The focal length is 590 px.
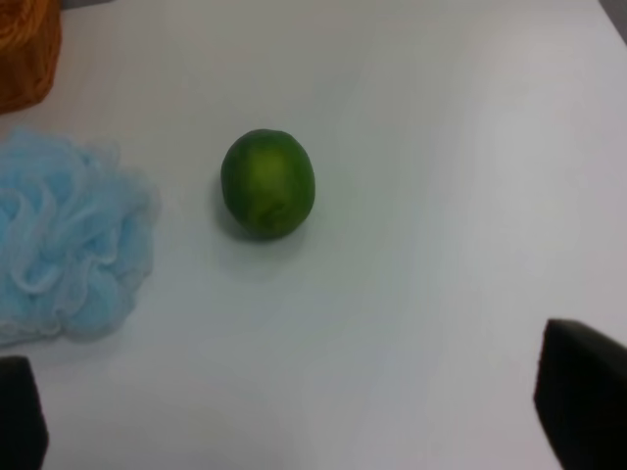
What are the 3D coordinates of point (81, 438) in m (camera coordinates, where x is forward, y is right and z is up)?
(0.106, -0.042, -0.035)

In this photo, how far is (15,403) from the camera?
9.5 cm

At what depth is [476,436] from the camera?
29.8cm

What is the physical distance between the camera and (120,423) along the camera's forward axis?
294 millimetres

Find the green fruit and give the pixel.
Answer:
(266, 182)

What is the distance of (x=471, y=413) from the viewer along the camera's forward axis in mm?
303

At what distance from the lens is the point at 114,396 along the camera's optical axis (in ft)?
0.982

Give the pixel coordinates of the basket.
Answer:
(24, 50)

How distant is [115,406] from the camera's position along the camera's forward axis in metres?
0.297

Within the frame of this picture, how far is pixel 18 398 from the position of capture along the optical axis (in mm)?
96

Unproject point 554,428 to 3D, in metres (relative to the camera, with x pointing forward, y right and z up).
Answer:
(0.089, 0.035, -0.028)

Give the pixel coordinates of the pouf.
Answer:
[69,236]

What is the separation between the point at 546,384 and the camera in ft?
0.312
